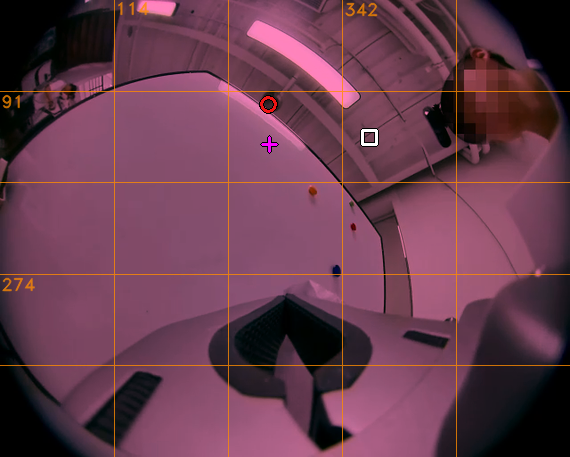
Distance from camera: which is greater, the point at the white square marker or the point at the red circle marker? The point at the white square marker.
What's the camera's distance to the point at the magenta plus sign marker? Around 13.9 in.
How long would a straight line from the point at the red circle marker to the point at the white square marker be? Around 46.5 in.
